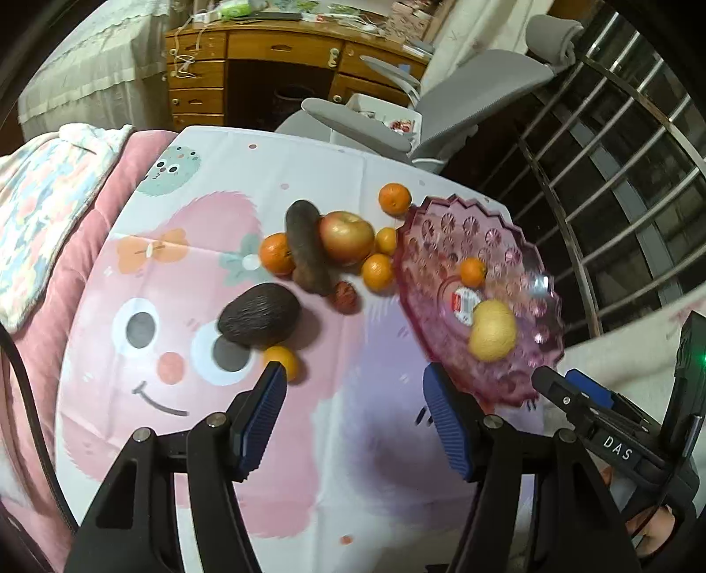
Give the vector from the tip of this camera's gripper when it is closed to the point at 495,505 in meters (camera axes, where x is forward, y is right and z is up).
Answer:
(-0.086, 0.035, -0.015)

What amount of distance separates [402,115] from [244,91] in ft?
2.915

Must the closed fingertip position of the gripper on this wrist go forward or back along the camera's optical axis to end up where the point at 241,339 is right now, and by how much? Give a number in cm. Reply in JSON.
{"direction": "forward", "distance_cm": 9.7}

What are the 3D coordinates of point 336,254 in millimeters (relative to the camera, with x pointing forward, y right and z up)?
(285, -16, 47)

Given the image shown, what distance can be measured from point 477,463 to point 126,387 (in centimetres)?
31.0

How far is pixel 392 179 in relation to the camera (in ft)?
1.360

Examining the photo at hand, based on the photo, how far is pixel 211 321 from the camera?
0.258 meters

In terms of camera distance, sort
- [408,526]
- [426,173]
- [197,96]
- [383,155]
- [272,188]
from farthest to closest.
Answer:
[197,96] → [383,155] → [426,173] → [272,188] → [408,526]

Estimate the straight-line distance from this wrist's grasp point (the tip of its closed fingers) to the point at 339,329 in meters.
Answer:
0.161

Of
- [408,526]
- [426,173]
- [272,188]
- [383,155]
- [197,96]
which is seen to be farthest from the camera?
[197,96]

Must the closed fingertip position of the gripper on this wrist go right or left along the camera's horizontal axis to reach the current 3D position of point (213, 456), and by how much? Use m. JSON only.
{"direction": "left", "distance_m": 0.039}

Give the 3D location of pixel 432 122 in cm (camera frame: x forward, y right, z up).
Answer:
(58.9, 21.5, 47.1)

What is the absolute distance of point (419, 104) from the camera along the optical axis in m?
0.734

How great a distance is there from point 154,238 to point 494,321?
16.43 inches

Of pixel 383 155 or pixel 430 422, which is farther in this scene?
pixel 383 155

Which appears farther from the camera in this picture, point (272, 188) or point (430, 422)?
point (272, 188)

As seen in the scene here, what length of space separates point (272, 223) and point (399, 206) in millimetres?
173

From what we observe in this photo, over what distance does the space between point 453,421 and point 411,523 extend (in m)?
0.250

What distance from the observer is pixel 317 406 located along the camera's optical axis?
0.831 ft

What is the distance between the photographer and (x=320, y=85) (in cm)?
90.3

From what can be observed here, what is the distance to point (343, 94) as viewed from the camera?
0.916m

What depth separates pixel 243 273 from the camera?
0.287m

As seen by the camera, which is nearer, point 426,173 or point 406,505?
point 406,505

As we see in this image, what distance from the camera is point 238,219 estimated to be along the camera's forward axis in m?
0.312

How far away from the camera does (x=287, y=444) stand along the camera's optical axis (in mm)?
230

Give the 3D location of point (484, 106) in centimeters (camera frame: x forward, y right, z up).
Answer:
(38.2, 25.8, 37.5)

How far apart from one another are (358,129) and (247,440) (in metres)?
0.519
